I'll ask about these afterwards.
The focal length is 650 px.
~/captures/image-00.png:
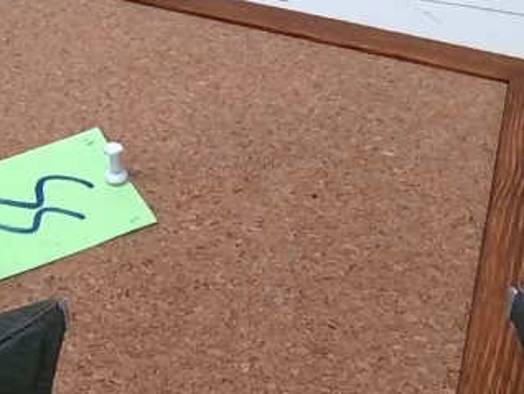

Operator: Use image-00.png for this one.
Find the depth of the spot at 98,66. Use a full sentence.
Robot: The range from the camera to the spot at 98,66 is 0.265 meters.
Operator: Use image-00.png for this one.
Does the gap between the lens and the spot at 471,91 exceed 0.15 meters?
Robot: yes
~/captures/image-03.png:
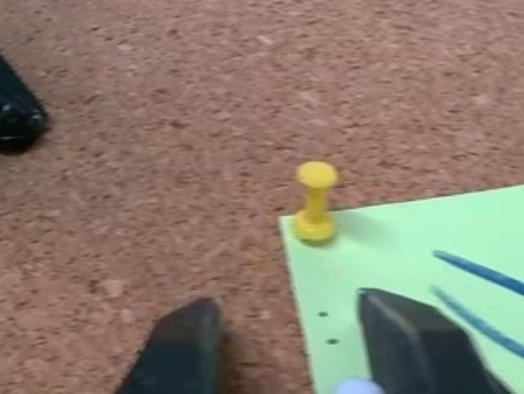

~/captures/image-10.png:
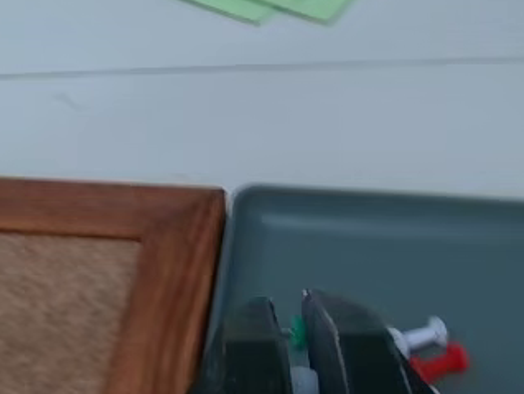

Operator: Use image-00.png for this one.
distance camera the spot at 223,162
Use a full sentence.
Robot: Relative to the camera, the spot at 223,162 sits at a depth of 0.227 meters.
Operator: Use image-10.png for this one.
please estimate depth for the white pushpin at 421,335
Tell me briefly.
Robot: The depth of the white pushpin at 421,335 is 0.154 meters.
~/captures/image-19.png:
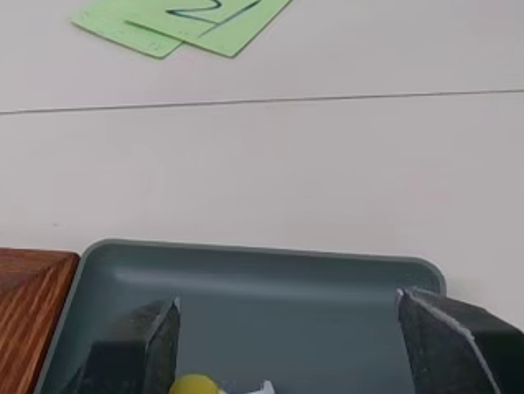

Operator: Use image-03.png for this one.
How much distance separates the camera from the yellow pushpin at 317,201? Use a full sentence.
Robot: Along the camera's viewing axis, the yellow pushpin at 317,201 is 0.113 meters out.
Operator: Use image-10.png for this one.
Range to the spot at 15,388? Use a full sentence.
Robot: The camera is separated from the spot at 15,388 by 0.133 meters.
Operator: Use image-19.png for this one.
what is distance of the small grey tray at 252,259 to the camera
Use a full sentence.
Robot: The z-distance from the camera to the small grey tray at 252,259 is 0.176 meters.
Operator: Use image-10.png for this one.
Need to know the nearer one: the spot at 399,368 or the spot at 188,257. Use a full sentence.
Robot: Between the spot at 399,368 and the spot at 188,257, the one that comes first in depth is the spot at 399,368.
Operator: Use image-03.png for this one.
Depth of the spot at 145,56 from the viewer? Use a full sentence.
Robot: The distance between the camera and the spot at 145,56 comes out to 0.164 meters.
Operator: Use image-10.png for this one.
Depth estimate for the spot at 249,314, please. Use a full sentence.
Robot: Measured from the camera, the spot at 249,314 is 0.086 meters away.
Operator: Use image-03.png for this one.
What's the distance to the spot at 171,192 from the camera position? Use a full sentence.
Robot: Measured from the camera, the spot at 171,192 is 0.131 meters away.
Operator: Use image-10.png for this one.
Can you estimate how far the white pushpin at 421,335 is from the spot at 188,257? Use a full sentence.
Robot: The real-world distance between the spot at 188,257 and the white pushpin at 421,335 is approximately 0.058 meters.
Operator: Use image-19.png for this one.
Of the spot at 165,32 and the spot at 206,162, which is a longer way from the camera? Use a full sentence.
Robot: Seen from the camera, of the spot at 165,32 and the spot at 206,162 the further one is the spot at 165,32.
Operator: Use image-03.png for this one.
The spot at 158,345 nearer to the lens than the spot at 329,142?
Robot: yes
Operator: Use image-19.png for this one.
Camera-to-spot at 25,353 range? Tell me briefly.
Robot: The spot at 25,353 is at a depth of 0.147 meters.
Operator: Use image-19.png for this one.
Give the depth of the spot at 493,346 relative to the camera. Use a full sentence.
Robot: Relative to the camera, the spot at 493,346 sits at a depth of 0.074 meters.
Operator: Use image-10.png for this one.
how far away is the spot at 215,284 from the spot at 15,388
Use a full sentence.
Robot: A straight line from the spot at 15,388 to the spot at 215,284 would be 0.050 meters long.
